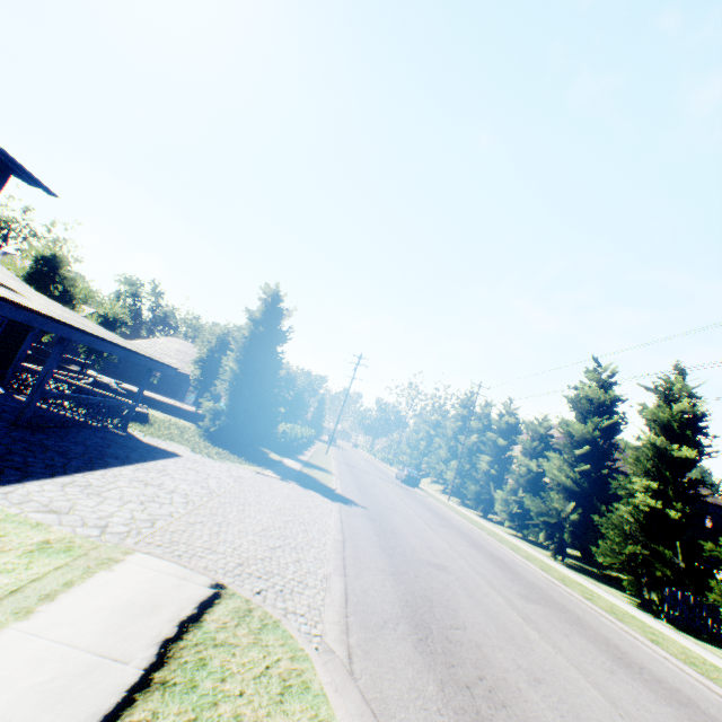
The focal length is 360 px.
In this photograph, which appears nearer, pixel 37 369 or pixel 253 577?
pixel 253 577

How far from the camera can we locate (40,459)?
25.5 ft

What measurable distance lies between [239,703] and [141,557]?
108 inches

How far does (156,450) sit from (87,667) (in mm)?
10733

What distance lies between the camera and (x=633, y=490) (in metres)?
16.3

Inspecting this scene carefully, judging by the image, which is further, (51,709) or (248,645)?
(248,645)

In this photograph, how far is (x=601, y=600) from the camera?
1309 centimetres

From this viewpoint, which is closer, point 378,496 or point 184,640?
point 184,640

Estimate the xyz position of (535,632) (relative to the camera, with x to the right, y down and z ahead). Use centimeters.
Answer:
(377, 586, 780)

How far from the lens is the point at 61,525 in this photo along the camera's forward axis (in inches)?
212

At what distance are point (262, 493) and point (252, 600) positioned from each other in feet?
22.7

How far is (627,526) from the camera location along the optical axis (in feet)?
54.5

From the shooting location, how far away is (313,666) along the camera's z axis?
4027mm

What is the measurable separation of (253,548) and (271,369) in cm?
1564

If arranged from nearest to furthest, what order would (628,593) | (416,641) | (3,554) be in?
(3,554), (416,641), (628,593)

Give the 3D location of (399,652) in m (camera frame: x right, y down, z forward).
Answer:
(0.55, 4.11, 5.09)

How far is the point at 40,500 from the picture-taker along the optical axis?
592 centimetres

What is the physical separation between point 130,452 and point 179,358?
133ft

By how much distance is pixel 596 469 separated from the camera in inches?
813

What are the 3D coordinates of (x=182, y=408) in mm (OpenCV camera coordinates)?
(-12716, 3410, 25672)

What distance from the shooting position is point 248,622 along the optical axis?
4422 millimetres

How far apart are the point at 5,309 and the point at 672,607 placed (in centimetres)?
2232

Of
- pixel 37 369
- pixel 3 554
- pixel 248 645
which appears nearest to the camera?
pixel 248 645
